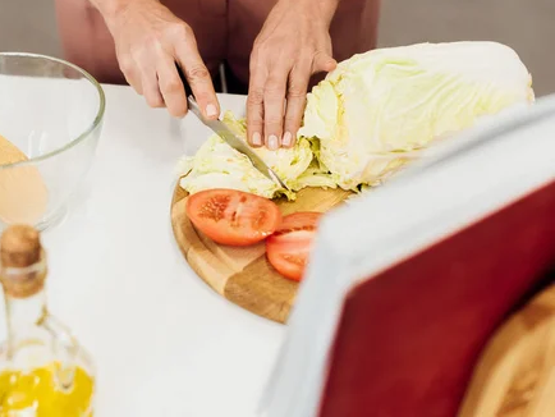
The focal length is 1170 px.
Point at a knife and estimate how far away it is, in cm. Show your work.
Position in the image: (228, 133)
Edge pixels: (177, 69), (288, 189)
Size in the image = √((288 - 177)² + (189 - 69)²) = 163 px
Physical size ≈ 14.2 cm
Distance = focal length · physical size / size in the image = 1170 · 14.2 / 163 = 101.9 cm
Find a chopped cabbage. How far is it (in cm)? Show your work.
Position in the image: (407, 104)
Edge pixels: (302, 134), (519, 60)
Size in the image = √((519 - 302)² + (134 - 60)²) = 229 px
Physical size ≈ 19.9 cm
Distance = focal length · physical size / size in the image = 1170 · 19.9 / 229 = 101.7 cm
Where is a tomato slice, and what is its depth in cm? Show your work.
Position in the image: (233, 216)
Edge pixels: (187, 209), (279, 223)
Size in the image = √((279 - 187)² + (223 - 209)²) = 93 px
Physical size ≈ 7.6 cm
Distance = focal length · physical size / size in the image = 1170 · 7.6 / 93 = 95.6 cm
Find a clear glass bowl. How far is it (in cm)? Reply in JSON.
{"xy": [17, 114], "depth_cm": 108.4}
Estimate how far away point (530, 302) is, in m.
0.64
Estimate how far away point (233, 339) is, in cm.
88.8
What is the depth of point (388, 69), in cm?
102.5
